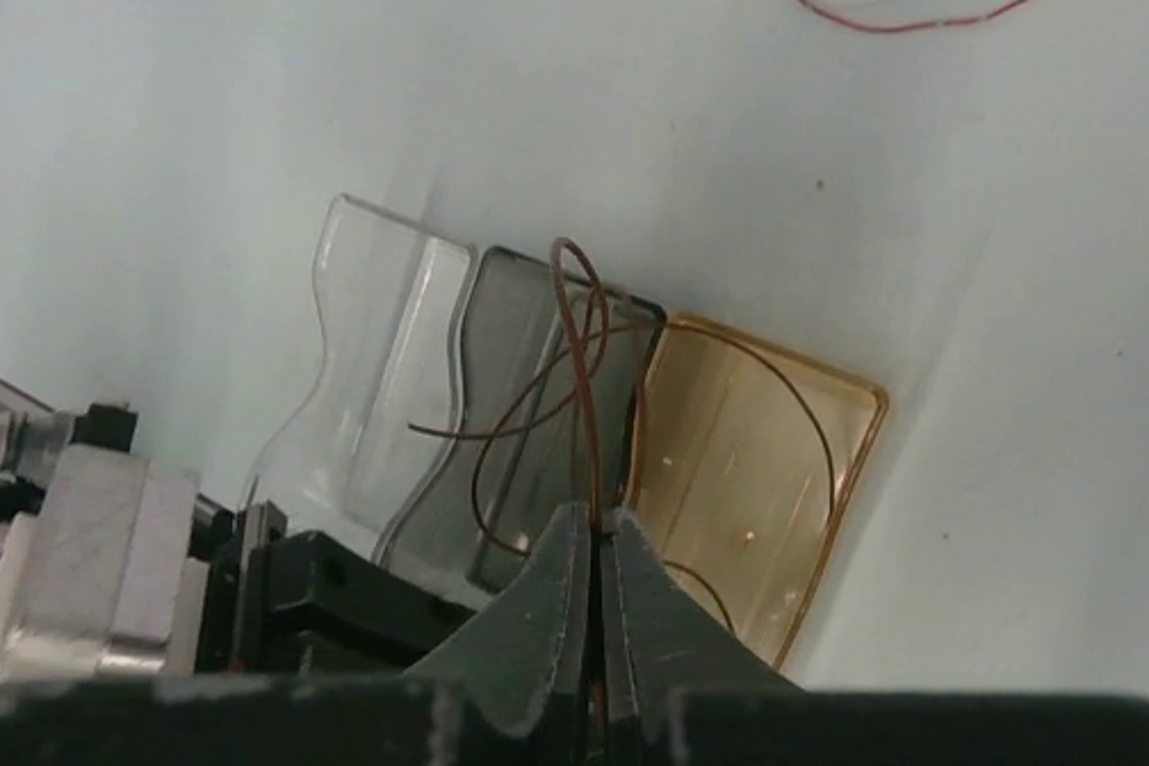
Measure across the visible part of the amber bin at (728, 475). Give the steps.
Real size ≈ 8.8 cm
Edge pixels: (633, 448), (836, 529)
Size in pixels = √((836 − 633)² + (529 − 448)²) = 219 px
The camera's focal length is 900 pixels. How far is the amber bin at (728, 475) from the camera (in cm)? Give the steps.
Distance from the camera = focal length × real size ÷ size in pixels = 900 × 8.8 ÷ 219 = 36.2 cm
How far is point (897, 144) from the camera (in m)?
0.34
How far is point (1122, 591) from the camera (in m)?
0.31
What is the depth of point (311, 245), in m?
0.47
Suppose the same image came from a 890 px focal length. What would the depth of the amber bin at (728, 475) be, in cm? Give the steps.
Distance from the camera = focal length × real size ÷ size in pixels = 890 × 8.8 ÷ 219 = 35.8 cm
